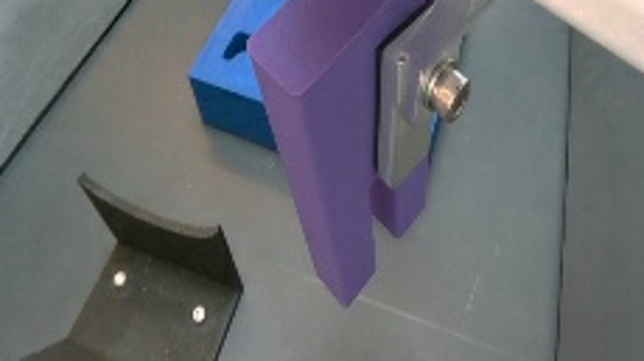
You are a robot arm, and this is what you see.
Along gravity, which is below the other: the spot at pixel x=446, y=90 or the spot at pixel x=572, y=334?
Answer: the spot at pixel x=572, y=334
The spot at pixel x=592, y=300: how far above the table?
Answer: around 2.6 centimeters
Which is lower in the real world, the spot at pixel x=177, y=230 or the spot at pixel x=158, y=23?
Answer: the spot at pixel x=158, y=23
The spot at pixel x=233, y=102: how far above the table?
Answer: around 3.9 centimeters
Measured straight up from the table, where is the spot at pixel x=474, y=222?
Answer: around 0.0 centimeters
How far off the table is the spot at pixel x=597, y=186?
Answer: around 2.7 centimeters
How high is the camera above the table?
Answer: around 32.9 centimeters
